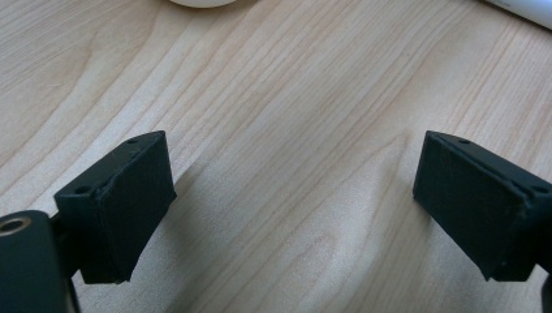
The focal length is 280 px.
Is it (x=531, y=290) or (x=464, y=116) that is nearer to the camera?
(x=531, y=290)

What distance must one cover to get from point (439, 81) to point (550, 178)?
0.171ft

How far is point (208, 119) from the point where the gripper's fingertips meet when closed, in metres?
0.032

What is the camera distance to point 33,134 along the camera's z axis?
0.347 ft

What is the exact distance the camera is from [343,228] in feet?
0.308

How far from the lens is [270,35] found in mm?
126

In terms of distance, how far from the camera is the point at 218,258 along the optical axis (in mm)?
90

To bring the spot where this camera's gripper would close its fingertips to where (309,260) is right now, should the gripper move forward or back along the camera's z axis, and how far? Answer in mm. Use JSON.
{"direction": "back", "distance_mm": 18}

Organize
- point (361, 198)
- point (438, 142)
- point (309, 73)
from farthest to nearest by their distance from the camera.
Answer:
1. point (309, 73)
2. point (361, 198)
3. point (438, 142)

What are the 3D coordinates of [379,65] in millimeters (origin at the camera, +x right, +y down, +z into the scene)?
(44, -39, 120)

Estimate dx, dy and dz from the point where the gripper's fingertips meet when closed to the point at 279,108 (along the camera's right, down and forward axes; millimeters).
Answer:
(-3, -14, 4)

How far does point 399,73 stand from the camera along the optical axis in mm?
119

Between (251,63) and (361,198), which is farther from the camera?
(251,63)

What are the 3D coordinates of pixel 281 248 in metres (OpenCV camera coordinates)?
(0.002, 0.030, 0.091)

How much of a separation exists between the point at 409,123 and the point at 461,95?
0.027 meters

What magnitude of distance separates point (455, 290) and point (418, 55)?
0.093 m

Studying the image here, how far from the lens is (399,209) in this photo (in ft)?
0.317

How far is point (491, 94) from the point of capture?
115 millimetres

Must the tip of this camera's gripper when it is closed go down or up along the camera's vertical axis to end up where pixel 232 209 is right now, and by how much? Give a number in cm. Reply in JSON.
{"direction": "down", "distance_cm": 2.2}

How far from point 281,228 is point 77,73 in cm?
10.6

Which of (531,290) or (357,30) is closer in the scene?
(531,290)

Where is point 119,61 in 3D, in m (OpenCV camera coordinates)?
(-0.067, -0.040, 0.119)

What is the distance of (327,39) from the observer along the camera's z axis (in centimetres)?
12.5

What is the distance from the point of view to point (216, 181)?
9.9 cm

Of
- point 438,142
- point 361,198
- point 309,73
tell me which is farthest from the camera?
point 309,73

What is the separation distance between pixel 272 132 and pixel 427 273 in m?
0.070

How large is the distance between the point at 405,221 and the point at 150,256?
0.277 ft
